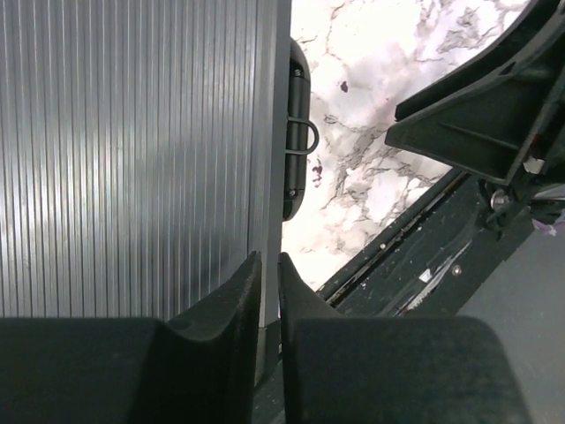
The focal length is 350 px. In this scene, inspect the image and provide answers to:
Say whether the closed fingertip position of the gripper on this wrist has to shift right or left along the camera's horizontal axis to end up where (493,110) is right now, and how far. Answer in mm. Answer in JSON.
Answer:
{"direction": "right", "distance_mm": 128}

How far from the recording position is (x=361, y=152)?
1.082 ft

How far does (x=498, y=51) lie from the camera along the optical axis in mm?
226

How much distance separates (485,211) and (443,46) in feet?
0.632

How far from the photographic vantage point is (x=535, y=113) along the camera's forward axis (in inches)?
7.45

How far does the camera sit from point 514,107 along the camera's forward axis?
195 millimetres

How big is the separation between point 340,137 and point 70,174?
0.767ft

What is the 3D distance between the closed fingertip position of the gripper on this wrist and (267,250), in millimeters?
16

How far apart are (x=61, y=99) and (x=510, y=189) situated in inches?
17.64

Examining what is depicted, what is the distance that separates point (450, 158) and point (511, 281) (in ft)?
0.998

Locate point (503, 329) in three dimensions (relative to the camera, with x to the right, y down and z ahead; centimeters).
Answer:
(28.4, 14.8, 44.5)

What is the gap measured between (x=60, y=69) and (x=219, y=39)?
0.065 meters

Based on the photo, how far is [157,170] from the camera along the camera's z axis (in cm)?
14.8

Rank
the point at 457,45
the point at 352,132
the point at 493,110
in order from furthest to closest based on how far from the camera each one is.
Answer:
1. the point at 457,45
2. the point at 352,132
3. the point at 493,110

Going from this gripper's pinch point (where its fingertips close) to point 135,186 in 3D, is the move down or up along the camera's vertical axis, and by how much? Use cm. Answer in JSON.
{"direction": "up", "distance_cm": 3.1}

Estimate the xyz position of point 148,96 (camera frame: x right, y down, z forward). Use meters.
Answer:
(-0.057, -0.050, 0.144)

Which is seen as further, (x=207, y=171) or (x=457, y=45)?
(x=457, y=45)

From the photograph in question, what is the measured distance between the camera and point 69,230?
0.138 meters

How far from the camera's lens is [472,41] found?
0.370 metres

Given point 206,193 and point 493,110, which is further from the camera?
point 493,110

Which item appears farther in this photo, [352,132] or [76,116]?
[352,132]

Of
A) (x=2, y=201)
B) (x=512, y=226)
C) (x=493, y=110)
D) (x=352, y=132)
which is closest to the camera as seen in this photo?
(x=2, y=201)

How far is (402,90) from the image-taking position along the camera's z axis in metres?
0.340

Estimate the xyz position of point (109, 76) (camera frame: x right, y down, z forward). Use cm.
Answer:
(-7.1, -5.7, 13.9)

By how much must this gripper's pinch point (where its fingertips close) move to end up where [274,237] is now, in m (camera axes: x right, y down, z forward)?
(0.002, -0.009, 0.021)

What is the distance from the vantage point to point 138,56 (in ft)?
0.464

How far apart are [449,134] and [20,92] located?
8.84 inches
